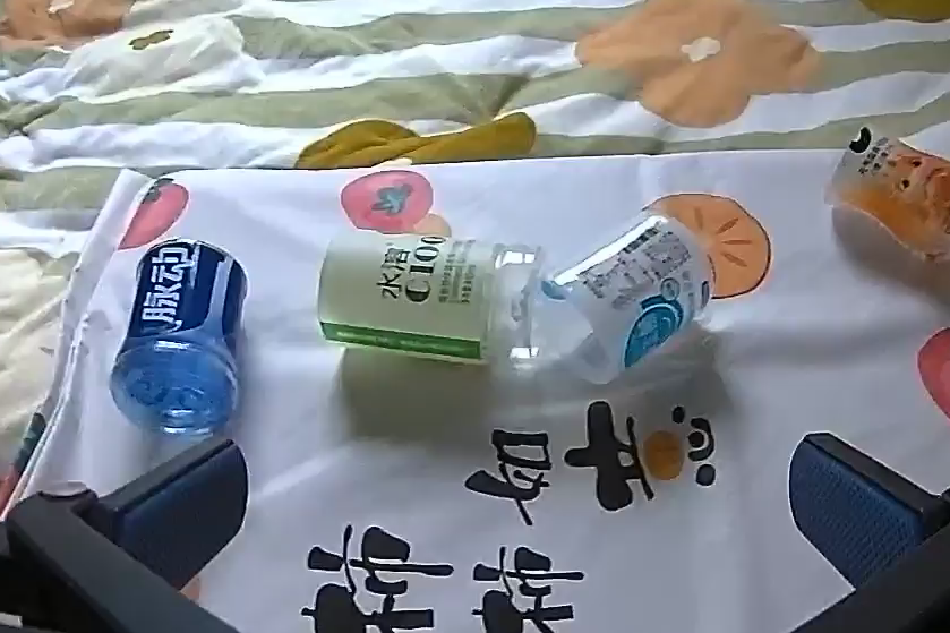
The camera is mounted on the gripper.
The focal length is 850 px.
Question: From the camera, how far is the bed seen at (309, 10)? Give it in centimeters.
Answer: 106.0 cm

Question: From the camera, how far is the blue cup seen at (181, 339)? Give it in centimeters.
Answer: 37.8 cm

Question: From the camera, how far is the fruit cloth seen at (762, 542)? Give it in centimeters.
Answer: 35.2 cm

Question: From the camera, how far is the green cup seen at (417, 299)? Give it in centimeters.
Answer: 39.7 cm

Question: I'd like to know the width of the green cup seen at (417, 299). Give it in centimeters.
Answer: 5.8 cm

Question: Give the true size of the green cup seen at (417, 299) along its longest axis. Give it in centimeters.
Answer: 10.2 cm

